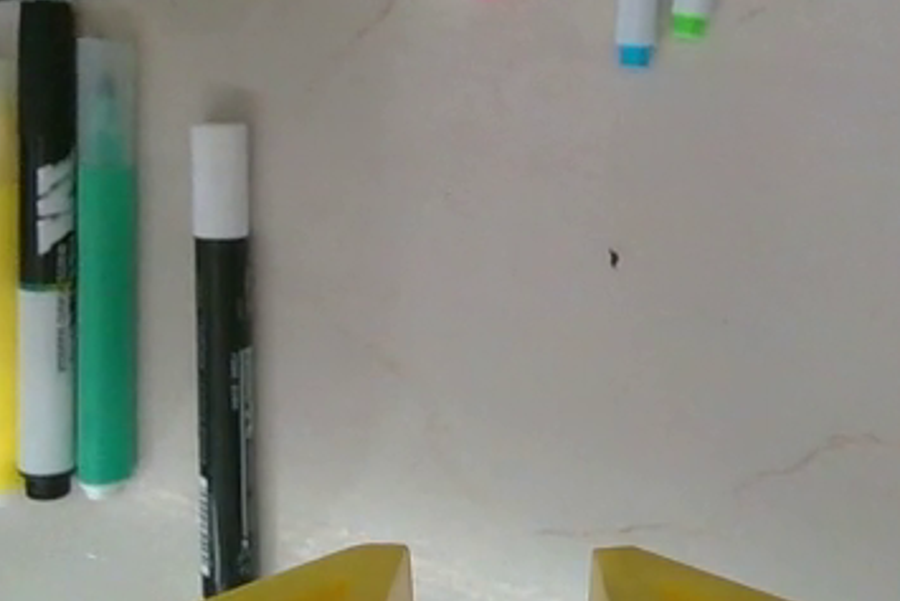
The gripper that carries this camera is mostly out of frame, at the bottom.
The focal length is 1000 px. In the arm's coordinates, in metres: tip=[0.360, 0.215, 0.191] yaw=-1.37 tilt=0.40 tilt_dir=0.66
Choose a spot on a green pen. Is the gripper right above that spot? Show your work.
Green pen: pixel (105, 196)
Where the gripper would land: (618, 293)
Offset right in the image ≈ -0.142 m
Offset up in the image ≈ 0.023 m
Image right, in the arm's axes = (cos(yaw), sin(yaw)) = (cos(-1.37), sin(-1.37)) = (0.199, -0.980)
Image up, in the arm's axes = (-sin(yaw), cos(yaw)) = (0.980, 0.199)
Move = offset right · image right + offset up · image up = -0.142 · (0.199, -0.980) + 0.023 · (0.980, 0.199) = (-0.006, 0.144) m
New position = tip + move = (0.360, 0.215) + (-0.006, 0.144) = (0.354, 0.359) m
Length of the move = √((-0.006)² + 0.144²) = 0.144 m
Lined up (within 0.02 m)? 0.144 ≥ 0.02, so no
